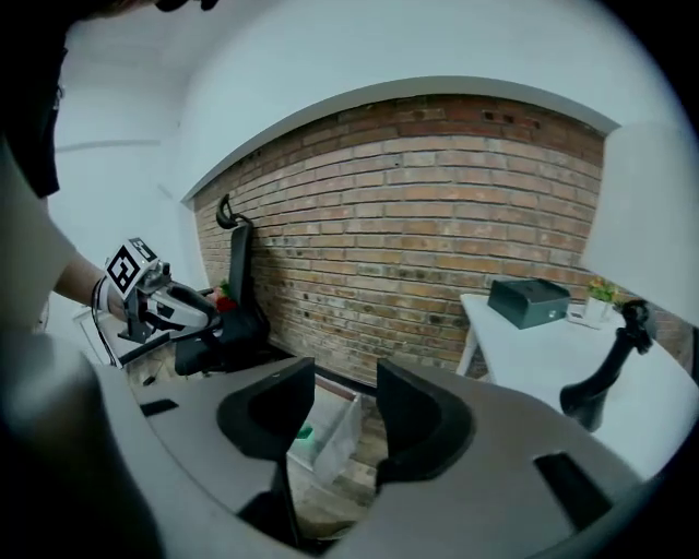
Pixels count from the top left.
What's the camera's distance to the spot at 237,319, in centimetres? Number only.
95.5
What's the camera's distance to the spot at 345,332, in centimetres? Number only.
84.3
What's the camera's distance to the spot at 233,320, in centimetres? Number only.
93.6
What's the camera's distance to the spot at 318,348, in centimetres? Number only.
98.6
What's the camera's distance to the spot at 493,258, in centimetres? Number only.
46.2
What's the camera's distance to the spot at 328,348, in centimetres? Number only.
94.7
